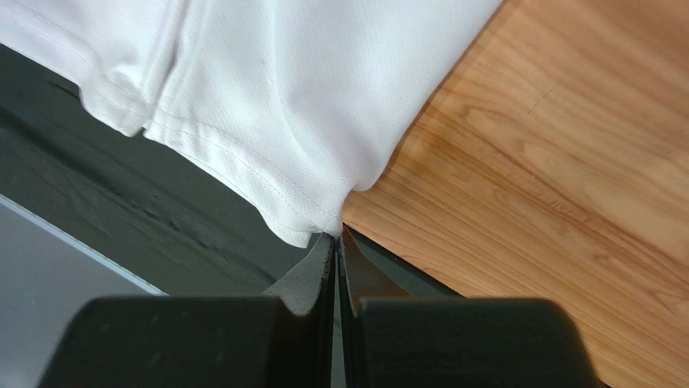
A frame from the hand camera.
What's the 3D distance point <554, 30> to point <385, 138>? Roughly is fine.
Straight line: 7 cm.

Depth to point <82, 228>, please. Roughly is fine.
Around 22 cm.

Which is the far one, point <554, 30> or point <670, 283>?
Farther: point <670, 283>

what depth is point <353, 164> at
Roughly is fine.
Approximately 14 cm.

